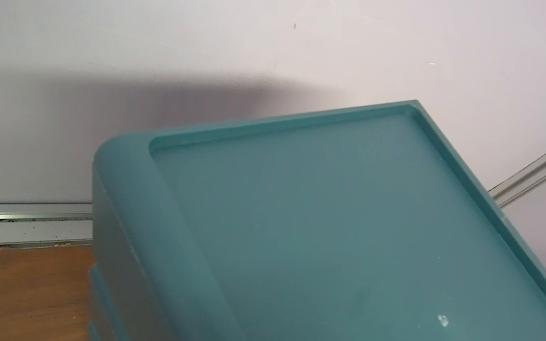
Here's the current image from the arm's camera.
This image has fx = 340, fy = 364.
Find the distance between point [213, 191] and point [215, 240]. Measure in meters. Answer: 0.018 m
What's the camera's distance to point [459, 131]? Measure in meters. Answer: 0.446 m
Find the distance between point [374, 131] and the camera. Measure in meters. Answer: 0.183 m
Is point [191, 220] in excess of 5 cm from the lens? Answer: yes
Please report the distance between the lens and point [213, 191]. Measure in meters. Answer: 0.118 m
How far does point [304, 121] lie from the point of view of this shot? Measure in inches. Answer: 6.3 in
